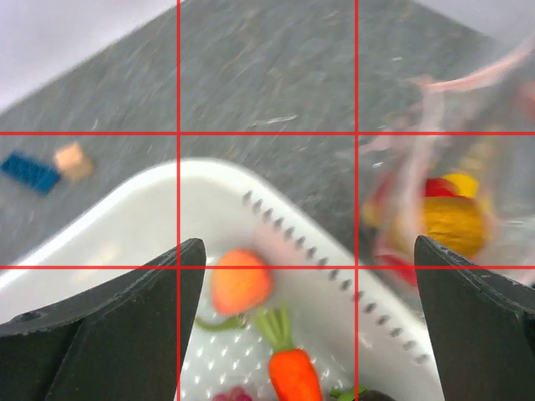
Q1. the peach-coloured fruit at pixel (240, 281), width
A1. about 2.4 inches

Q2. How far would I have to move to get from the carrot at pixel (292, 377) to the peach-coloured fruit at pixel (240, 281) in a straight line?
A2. about 3.9 inches

